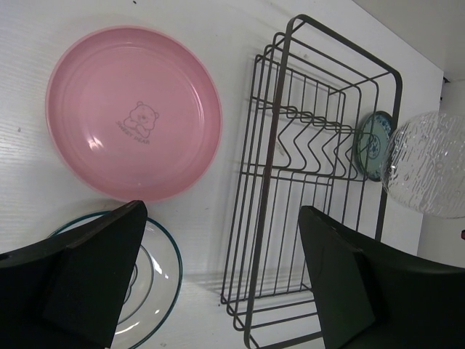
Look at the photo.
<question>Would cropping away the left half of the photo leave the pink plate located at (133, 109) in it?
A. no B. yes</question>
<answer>A</answer>
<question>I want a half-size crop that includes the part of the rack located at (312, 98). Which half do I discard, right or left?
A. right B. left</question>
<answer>B</answer>
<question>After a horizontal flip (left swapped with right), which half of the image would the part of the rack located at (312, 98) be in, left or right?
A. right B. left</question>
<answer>B</answer>
